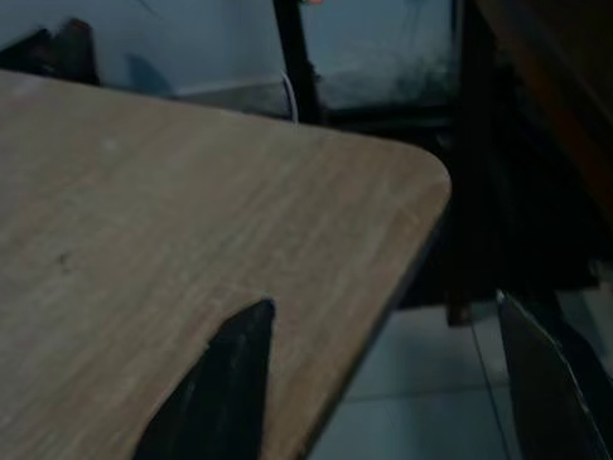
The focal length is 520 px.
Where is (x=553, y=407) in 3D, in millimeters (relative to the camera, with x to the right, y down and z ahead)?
(39, 28, 80)

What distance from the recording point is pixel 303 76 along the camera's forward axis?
113.7cm

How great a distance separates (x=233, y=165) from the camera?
0.724 feet

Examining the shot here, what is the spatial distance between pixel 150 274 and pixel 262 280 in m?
0.04

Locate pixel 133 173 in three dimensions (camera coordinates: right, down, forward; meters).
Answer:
(-0.074, -0.024, 0.231)

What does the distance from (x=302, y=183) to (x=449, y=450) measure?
74.2cm

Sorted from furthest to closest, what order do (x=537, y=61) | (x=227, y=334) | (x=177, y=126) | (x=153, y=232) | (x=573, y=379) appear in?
(x=537, y=61)
(x=177, y=126)
(x=153, y=232)
(x=227, y=334)
(x=573, y=379)

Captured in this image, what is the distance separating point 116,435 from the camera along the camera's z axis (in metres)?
0.14

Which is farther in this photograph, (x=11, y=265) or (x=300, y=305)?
(x=11, y=265)

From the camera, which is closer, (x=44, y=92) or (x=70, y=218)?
(x=70, y=218)

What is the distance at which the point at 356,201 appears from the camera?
0.19 m

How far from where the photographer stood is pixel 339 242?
0.17m

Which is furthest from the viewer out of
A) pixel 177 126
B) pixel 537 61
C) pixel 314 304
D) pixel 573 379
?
pixel 537 61

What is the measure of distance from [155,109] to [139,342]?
0.501 ft

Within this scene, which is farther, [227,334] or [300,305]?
[300,305]

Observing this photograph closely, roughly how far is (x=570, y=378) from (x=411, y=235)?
0.314ft

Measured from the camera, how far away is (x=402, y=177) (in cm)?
19.3

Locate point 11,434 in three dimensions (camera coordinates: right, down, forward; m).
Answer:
(-0.077, 0.054, 0.141)

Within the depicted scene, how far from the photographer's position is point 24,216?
0.22 meters

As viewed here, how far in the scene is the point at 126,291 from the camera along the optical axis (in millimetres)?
175

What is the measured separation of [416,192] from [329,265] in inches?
1.76

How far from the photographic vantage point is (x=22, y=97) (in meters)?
0.32
